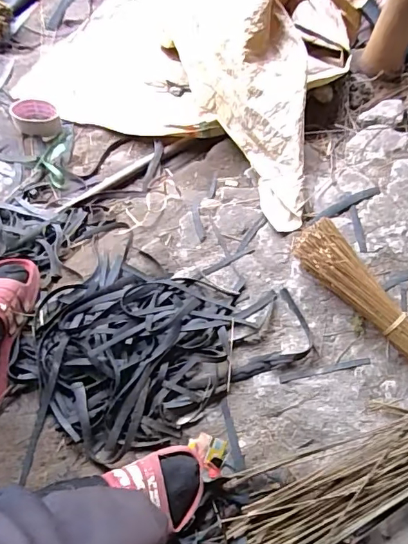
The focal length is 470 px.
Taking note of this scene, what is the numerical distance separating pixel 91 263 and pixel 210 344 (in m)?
0.26

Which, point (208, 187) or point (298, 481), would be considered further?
point (208, 187)

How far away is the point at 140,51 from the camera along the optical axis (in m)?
1.07

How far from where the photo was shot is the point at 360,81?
3.084ft

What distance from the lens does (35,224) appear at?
86.8 centimetres

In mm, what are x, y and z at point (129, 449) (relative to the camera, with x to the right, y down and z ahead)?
(-106, 256, 672)

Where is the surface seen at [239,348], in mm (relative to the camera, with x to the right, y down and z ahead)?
(55, 119, 713)

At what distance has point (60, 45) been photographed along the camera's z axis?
1.12m

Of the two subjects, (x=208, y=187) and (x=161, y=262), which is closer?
(x=161, y=262)

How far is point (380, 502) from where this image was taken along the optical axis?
595 mm

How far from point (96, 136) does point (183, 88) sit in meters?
0.21

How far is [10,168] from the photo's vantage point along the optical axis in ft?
3.25

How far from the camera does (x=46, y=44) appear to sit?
44.50 inches

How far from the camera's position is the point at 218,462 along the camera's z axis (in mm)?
648

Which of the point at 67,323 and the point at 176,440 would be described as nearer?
the point at 176,440

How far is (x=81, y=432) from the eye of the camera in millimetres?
682

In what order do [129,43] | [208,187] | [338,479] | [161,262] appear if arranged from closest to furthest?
[338,479]
[161,262]
[208,187]
[129,43]

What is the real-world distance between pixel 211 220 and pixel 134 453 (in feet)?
1.29

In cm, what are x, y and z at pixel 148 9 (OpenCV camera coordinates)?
(-11.8, -58.3, 109.3)

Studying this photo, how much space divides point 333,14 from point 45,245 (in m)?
0.73

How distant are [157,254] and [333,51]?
520mm

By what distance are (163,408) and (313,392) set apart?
0.22 meters

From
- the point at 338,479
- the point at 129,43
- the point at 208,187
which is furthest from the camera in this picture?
the point at 129,43
